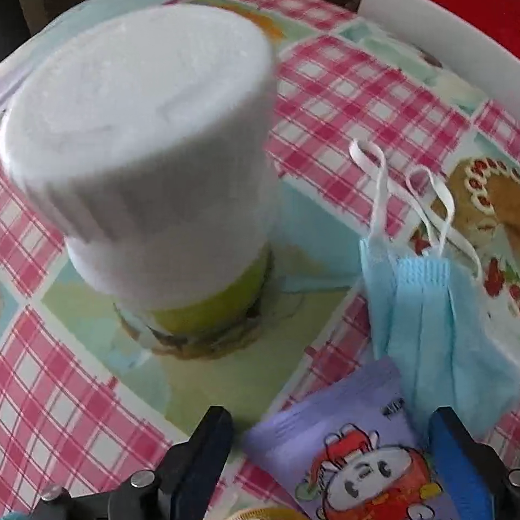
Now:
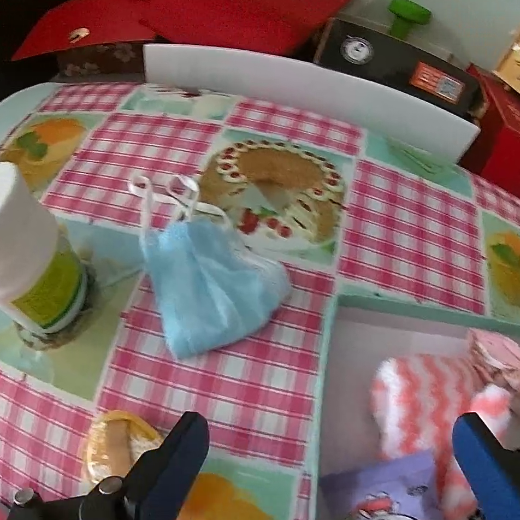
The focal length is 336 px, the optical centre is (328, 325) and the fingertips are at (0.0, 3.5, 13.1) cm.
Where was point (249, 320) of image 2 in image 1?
[481, 425]
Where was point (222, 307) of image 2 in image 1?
[464, 403]
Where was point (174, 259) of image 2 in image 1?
[422, 311]
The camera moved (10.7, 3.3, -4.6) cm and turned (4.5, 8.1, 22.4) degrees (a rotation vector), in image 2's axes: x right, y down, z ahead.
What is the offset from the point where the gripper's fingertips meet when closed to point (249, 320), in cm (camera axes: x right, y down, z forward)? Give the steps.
Match in image 1: (481, 425)
Lens distortion: too large to triangulate
Depth ≈ 18.4 cm
Right of the camera = (x - centre x) * depth / focal length = (249 - 328) * 18.4 / 336 = -4.3 cm
Down from the camera = (y - centre y) * depth / focal length = (320 - 325) * 18.4 / 336 = -0.3 cm
Offset = (right, down, depth) - fingertips = (-4.3, -0.3, 18.4) - (0.0, 3.5, 13.1) = (-4.3, -3.8, 5.3) cm
Is that point where the fingertips would close? no
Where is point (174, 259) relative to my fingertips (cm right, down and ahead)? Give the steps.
Match in image 1: (422, 311)
Lens distortion: too large to triangulate
Depth ≈ 17.8 cm
Right of the camera ≈ -8.9 cm
Down from the camera ≈ -3.8 cm
Offset = (right, down, depth) - fingertips = (-8.9, -3.8, 17.8) - (0.0, 3.5, 13.1) = (-8.9, -7.3, 4.7) cm
Is that point where the fingertips would close? no
